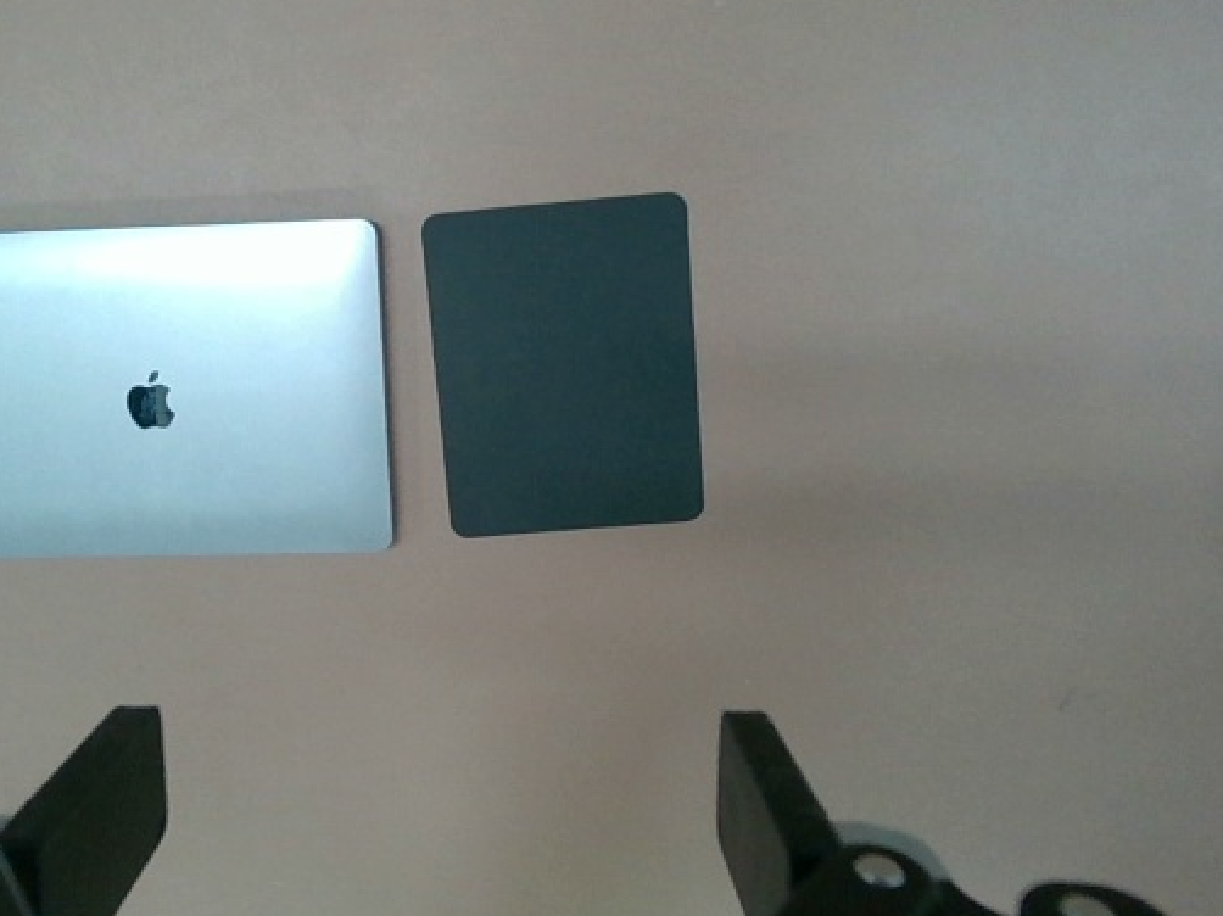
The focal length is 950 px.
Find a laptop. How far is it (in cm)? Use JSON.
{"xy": [154, 391], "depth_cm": 59.9}
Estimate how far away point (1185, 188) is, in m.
0.57
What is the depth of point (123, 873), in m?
0.13
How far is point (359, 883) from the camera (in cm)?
65.9
